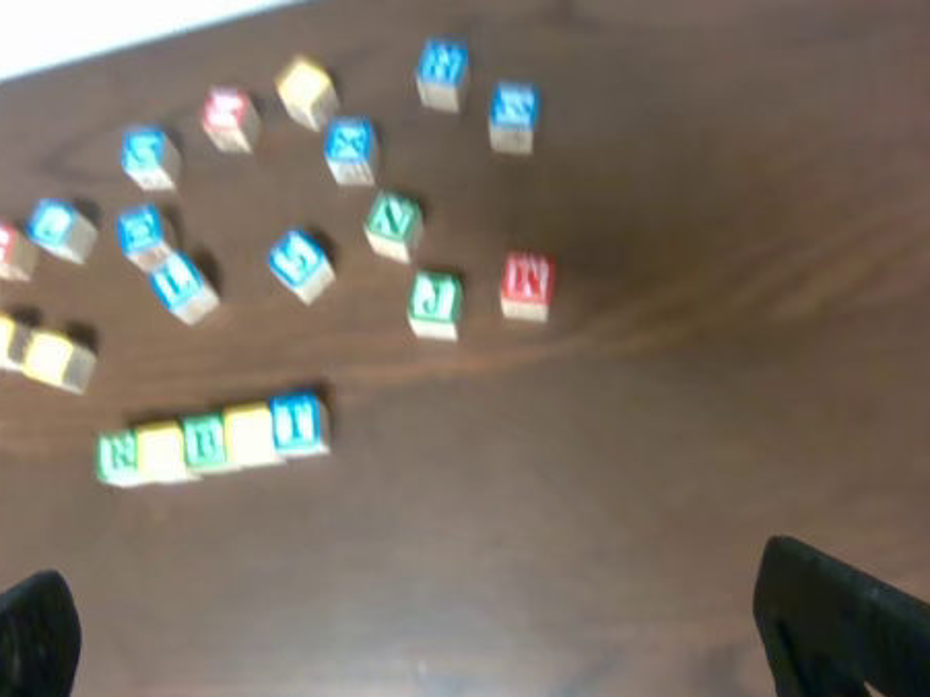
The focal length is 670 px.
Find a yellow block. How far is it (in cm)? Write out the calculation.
Position in the image: (248, 421)
Edge pixels: (245, 407), (256, 464)
Size in the image = sqrt((256 - 245)^2 + (464 - 407)^2) = 58 px
Real size: about 3.7 cm
Depth = focal length * real size / size in the image = 670 * 3.7 / 58 = 42.7 cm
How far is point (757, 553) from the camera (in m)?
0.385
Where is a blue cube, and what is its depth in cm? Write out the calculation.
Position in the image: (300, 260)
Edge pixels: (278, 242), (324, 288)
Size in the image = sqrt((324 - 278)^2 + (288 - 242)^2) = 65 px
Real size: about 4.3 cm
Depth = focal length * real size / size in the image = 670 * 4.3 / 65 = 44.3 cm
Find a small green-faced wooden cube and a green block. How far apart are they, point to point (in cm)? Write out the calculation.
Small green-faced wooden cube: at (436, 289), depth: about 43.1 cm
Green block: at (203, 429), depth: about 43.1 cm
Offset in the image plane: about 17.5 cm
Depth offset = 43.1 - 43.1 = 0.0 cm
Total distance = sqrt(offset in the image plane^2 + depth offset^2) = sqrt(17.5^2 + 0.0^2) = 17.5 cm
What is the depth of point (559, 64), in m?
0.498
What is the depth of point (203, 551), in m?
0.440
